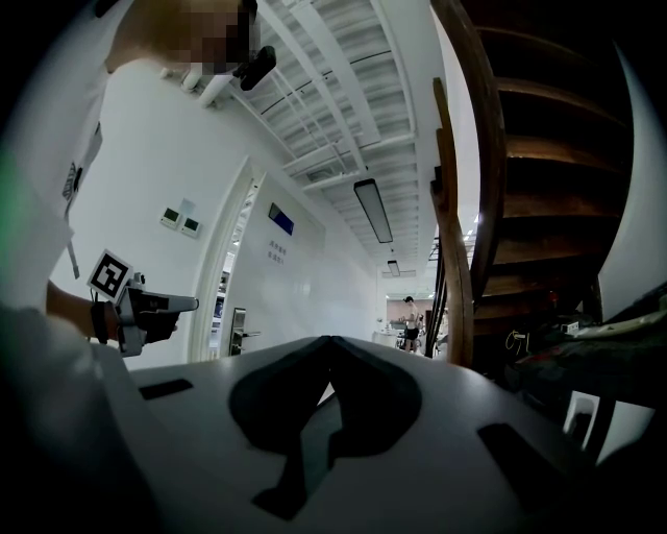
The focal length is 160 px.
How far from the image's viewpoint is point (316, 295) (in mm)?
1528

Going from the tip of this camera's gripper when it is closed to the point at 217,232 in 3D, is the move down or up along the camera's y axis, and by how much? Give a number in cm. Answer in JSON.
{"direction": "up", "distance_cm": 21.8}

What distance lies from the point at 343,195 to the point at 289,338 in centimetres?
171.1

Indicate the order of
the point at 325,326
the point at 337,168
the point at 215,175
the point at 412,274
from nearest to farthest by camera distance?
the point at 215,175 → the point at 337,168 → the point at 325,326 → the point at 412,274

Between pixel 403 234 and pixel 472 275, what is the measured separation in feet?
6.229

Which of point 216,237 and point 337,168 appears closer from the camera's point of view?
point 216,237

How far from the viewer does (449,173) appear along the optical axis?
2.619 feet

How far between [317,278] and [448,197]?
137.7 cm

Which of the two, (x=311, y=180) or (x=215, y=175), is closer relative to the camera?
(x=215, y=175)

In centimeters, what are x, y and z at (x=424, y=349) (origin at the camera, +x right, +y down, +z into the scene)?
(163.3, 155.2, 230.4)

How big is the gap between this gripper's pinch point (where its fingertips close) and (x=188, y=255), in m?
0.881

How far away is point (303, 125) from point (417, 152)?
0.983m

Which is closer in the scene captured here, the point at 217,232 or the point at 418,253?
the point at 217,232

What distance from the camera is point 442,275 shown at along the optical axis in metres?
1.476

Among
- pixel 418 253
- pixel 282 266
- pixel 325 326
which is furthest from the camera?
pixel 418 253

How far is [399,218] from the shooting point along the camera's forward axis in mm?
2210

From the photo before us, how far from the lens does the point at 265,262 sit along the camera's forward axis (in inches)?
37.03

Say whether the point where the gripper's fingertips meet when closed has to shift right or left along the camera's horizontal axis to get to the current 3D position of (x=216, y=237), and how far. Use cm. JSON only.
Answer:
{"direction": "left", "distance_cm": 63.3}

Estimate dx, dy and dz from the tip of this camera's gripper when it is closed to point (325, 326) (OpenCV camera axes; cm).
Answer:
(-5.9, 66.7, 154.3)

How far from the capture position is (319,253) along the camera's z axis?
5.390 feet

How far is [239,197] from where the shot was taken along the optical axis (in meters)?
0.892

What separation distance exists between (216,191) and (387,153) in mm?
1448

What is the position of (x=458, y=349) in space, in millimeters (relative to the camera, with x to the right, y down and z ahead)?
(822, 575, 776)

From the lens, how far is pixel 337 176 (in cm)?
130.9

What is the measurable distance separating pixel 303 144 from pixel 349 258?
170.2 centimetres

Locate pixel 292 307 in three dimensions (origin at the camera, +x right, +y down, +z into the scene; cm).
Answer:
(-30.6, 35.5, 117.4)

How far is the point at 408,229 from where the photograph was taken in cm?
248.0
